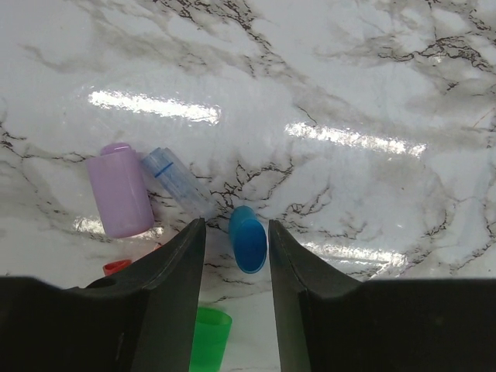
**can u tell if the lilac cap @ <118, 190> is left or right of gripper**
left

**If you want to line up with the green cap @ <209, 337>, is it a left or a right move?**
left

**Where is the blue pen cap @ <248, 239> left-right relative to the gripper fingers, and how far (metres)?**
right by 0.006

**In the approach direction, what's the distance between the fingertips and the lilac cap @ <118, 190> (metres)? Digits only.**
0.008

